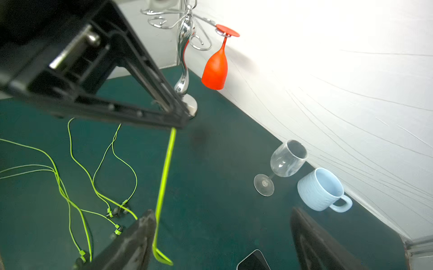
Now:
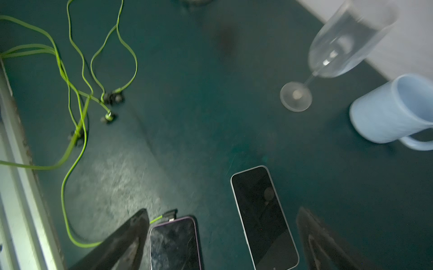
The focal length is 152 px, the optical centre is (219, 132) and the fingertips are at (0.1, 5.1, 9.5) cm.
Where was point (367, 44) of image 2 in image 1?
[296, 164]
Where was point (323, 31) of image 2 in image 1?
[276, 153]
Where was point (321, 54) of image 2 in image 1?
[276, 163]
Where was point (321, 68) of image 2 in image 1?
[277, 170]
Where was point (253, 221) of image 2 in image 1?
out of view
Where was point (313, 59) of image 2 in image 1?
[272, 164]
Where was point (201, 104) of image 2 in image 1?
[199, 203]
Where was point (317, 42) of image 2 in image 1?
[273, 158]
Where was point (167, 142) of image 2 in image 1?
[176, 246]
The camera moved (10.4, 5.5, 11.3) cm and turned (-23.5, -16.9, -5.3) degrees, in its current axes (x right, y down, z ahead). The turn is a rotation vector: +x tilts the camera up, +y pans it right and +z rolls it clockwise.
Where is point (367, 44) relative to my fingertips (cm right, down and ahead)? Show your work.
In image 1: (296, 164)
Lens distortion: small, but non-square pixels can throw off triangulation
Depth by eye ≈ 19.1 cm
Right of the camera ≈ 18.6 cm
Down from the camera ≈ -10.4 cm
Offset = (right, down, depth) - fingertips = (18.6, -10.4, 19.1) - (0.1, 5.1, 9.5) = (18.5, -15.5, 9.6) cm
Between the fingers? no
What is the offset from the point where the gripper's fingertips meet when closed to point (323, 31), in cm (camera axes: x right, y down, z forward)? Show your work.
In image 1: (276, 153)
Lens distortion: small, but non-square pixels can throw off triangulation
Depth by eye ≈ 21.9 cm
Right of the camera ≈ 15.0 cm
Down from the camera ≈ -13.7 cm
Offset = (right, down, depth) - fingertips = (15.0, -13.7, 21.9) - (0.1, 5.1, 9.5) = (14.9, -18.8, 12.4) cm
Between the fingers? no
